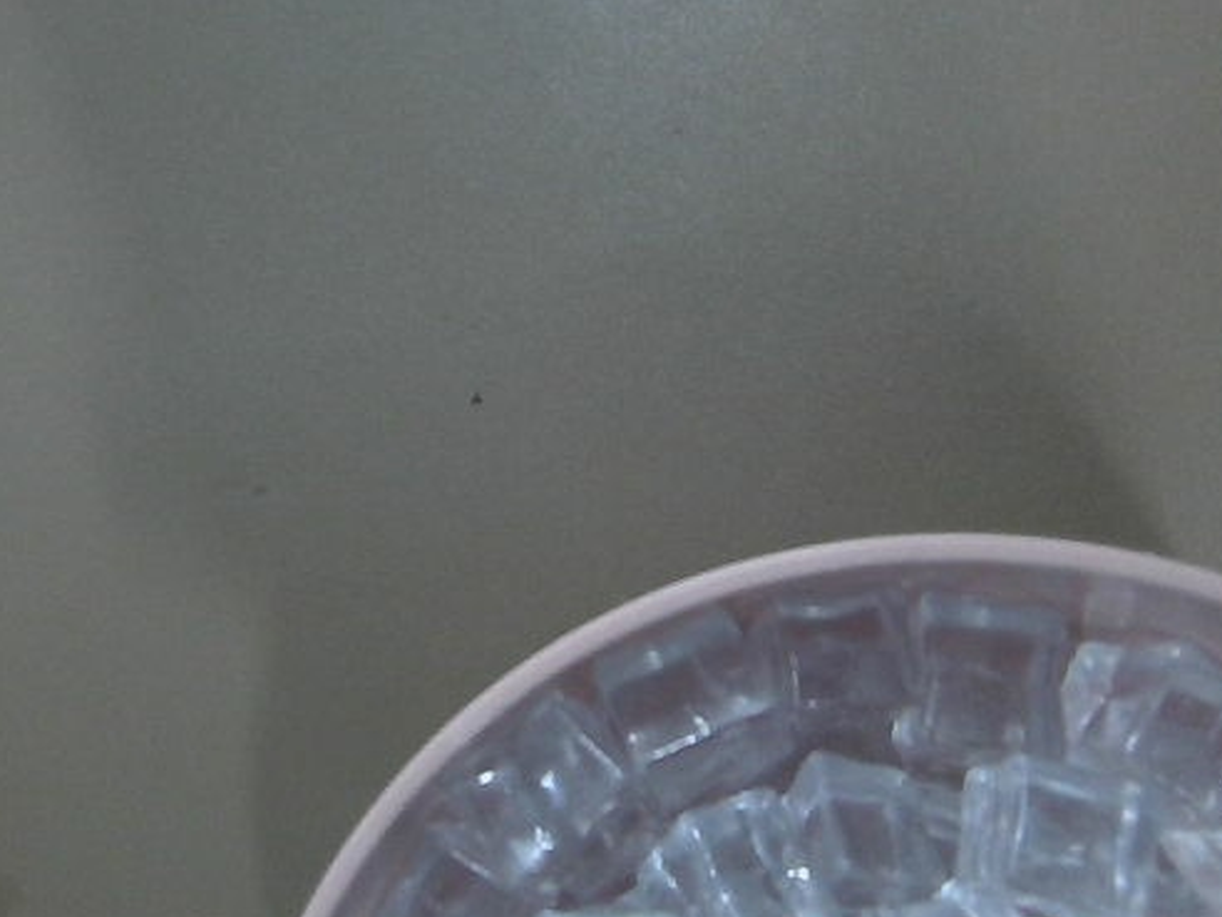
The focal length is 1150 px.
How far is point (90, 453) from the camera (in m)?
0.273
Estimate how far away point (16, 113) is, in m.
0.282
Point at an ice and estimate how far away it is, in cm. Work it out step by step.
Pixel: (1059, 836)
Edges: (1039, 913), (1075, 768)
Span in the image = √((1075 − 1039)² + (913 − 768)²) = 149 px
Actual span ≈ 2.3 cm
Distance = focal length × actual span / span in the image = 1150 × 2.3 / 149 = 17.8 cm
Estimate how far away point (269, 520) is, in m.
0.265
